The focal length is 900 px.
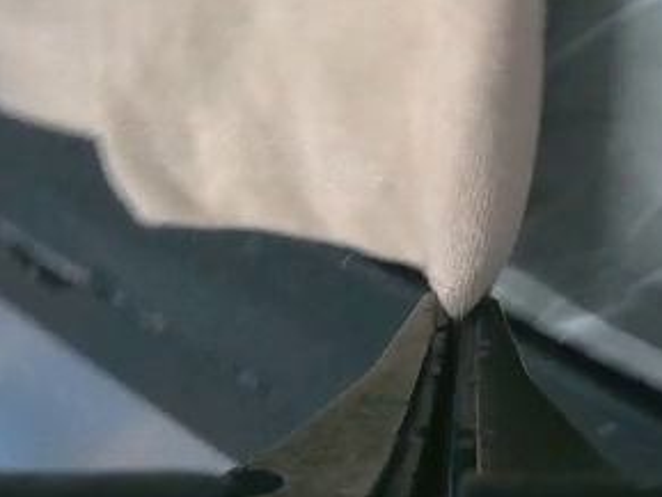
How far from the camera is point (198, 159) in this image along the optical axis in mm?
192

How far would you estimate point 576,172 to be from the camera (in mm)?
134

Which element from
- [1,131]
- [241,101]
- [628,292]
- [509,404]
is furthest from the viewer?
[1,131]

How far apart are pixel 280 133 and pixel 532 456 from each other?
0.103 metres

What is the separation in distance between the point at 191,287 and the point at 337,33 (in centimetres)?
11.3

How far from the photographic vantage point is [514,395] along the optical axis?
99mm

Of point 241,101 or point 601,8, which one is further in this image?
point 241,101

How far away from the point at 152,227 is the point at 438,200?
4.61 inches

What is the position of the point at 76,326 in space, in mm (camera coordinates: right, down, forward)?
(-82, 25, 316)

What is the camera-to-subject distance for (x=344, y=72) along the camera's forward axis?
0.152 metres

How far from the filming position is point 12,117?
0.265m

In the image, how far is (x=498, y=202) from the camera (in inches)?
5.35

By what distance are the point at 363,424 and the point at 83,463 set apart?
1.134ft

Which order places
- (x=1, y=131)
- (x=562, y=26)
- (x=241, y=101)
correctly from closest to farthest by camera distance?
1. (x=562, y=26)
2. (x=241, y=101)
3. (x=1, y=131)

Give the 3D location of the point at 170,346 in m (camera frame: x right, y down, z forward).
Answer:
(-0.045, 0.028, 0.275)

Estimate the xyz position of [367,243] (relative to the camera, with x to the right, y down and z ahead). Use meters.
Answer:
(0.007, -0.001, 0.171)

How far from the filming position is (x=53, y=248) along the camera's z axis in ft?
0.954

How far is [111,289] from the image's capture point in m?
0.279

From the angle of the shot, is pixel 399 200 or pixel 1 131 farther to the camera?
pixel 1 131

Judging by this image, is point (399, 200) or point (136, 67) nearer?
point (399, 200)

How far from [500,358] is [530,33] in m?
0.045

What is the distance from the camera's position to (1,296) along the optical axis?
0.350m
